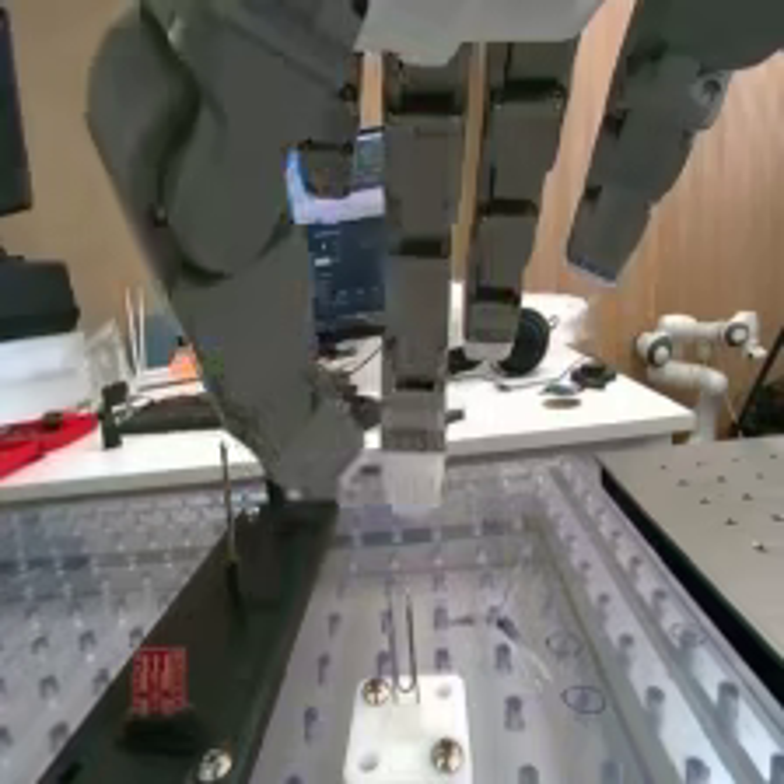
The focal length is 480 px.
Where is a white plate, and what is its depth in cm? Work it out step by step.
Pixel: (407, 743)
Edge pixels: (351, 729), (467, 729)
Size in pixels = 467 - 351 = 116 px
Real size ≈ 3.8 cm
Distance = focal length × real size / size in pixels = 480 × 3.8 / 116 = 15.7 cm
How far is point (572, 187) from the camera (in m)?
2.375
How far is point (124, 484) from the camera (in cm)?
68.3
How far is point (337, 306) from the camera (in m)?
1.004
